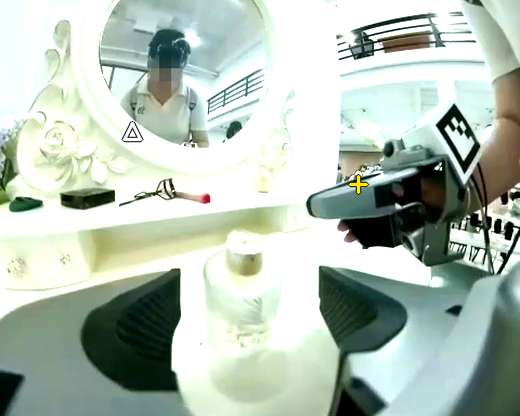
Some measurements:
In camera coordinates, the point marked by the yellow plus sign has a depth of 0.14 meters.
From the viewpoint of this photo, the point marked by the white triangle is 0.21 meters away.
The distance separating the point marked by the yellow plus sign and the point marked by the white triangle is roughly 0.33 meters.
